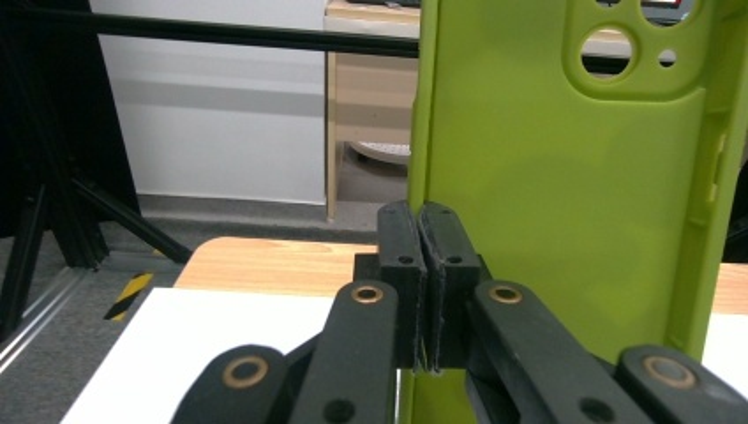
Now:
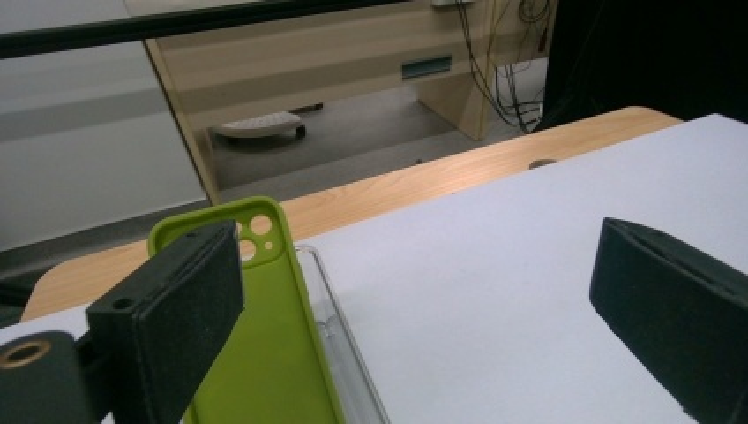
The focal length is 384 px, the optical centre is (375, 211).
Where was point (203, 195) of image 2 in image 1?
[323, 200]
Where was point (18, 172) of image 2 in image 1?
[191, 135]
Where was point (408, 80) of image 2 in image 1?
hidden
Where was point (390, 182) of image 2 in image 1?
hidden
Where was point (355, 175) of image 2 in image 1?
hidden
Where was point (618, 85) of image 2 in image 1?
out of view
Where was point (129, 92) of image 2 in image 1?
[297, 93]
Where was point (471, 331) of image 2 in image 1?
out of view
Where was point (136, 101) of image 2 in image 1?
[300, 102]
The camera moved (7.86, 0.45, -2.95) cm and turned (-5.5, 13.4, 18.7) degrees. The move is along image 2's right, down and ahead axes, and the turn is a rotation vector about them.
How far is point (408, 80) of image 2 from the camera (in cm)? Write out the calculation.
Match in image 1: hidden, so can't triangulate
Depth ≈ 147.5 cm
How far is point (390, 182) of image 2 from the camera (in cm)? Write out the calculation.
Match in image 1: hidden, so can't triangulate
Depth ≈ 45.8 cm
